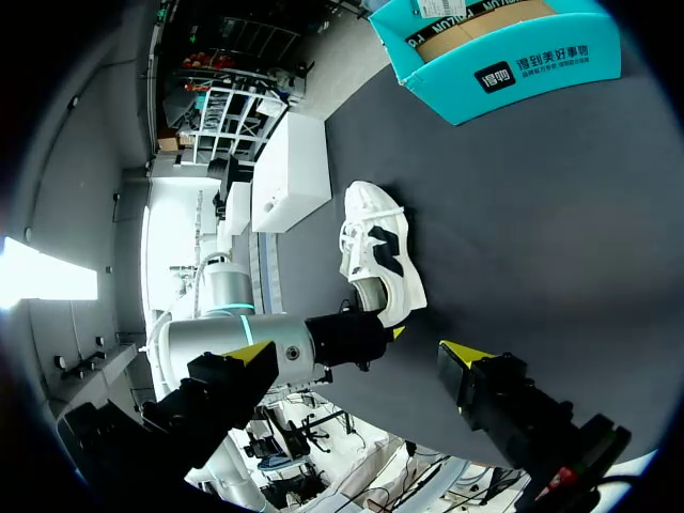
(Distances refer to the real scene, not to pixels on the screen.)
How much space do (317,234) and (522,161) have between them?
0.589m

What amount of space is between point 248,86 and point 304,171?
10.346ft

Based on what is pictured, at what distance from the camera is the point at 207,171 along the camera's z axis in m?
3.512

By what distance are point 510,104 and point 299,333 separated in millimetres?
476

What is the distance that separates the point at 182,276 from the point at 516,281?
1865 millimetres

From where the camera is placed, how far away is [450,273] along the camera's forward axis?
366 mm

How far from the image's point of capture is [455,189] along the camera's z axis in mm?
348

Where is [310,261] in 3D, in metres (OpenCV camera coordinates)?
(-0.160, -0.006, 0.743)

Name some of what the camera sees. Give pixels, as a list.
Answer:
- shoebox (513, 64)

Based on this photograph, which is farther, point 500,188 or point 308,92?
point 308,92

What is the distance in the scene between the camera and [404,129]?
16.48 inches

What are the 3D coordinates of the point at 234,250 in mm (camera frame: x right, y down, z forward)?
(-1228, -124, 1990)

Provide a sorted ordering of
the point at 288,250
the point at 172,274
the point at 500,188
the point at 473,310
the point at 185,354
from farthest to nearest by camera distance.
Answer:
the point at 172,274
the point at 288,250
the point at 473,310
the point at 500,188
the point at 185,354

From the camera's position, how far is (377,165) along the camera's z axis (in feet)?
1.600

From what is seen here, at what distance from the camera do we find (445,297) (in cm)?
37.5

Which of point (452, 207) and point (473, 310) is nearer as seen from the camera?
point (473, 310)

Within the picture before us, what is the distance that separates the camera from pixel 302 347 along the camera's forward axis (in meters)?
0.245

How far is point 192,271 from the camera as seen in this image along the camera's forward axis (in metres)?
1.362
